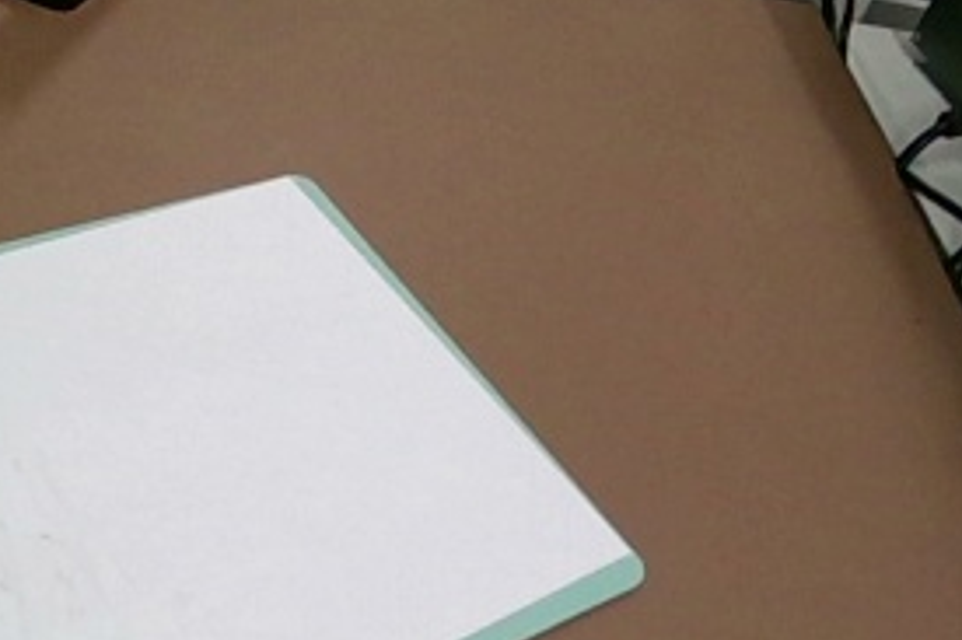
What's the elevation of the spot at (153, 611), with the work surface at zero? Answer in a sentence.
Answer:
Its height is 0 mm.
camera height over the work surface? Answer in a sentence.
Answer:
It's 333 mm up.
